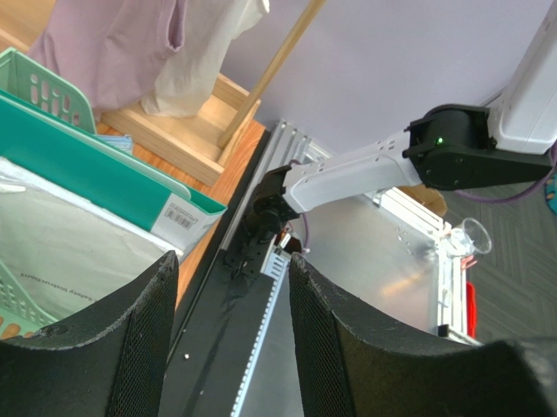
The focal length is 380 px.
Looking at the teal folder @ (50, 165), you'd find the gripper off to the right in this shot.
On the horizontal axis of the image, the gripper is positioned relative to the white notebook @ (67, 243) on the right.
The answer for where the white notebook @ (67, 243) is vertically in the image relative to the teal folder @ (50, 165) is down.
